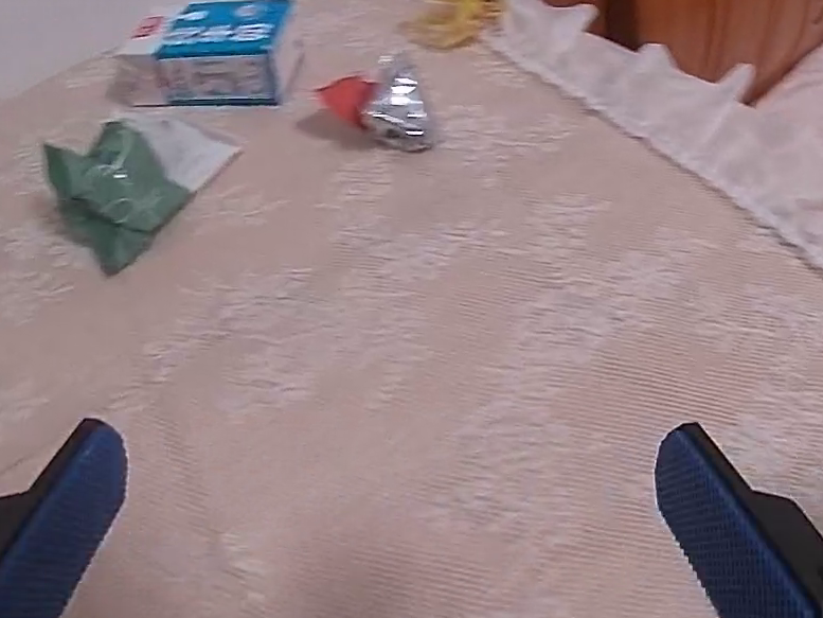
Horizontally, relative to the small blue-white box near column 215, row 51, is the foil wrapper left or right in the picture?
right
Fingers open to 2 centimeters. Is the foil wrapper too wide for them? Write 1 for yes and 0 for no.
1
